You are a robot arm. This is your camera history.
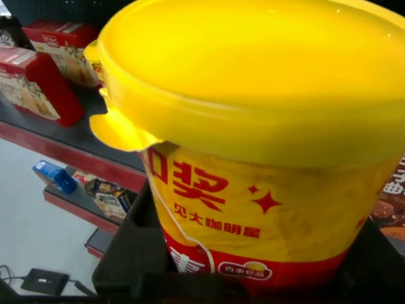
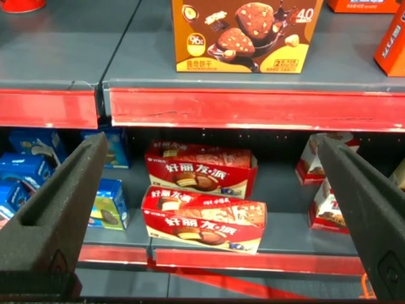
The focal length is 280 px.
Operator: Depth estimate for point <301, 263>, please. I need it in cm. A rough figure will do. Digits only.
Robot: 55
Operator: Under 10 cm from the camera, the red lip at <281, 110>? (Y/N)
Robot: N
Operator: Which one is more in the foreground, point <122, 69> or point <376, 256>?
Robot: point <376, 256>
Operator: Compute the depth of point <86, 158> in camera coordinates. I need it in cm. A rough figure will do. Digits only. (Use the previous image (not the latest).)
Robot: 56
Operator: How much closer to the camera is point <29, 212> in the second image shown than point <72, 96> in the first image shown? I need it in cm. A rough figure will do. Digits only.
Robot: 53
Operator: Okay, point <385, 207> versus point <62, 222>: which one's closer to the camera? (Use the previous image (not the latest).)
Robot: point <385, 207>
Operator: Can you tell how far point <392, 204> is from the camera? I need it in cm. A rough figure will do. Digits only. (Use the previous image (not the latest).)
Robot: 28
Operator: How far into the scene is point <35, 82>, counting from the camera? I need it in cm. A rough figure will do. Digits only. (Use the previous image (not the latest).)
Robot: 54
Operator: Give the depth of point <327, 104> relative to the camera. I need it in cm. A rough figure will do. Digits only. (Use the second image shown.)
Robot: 28
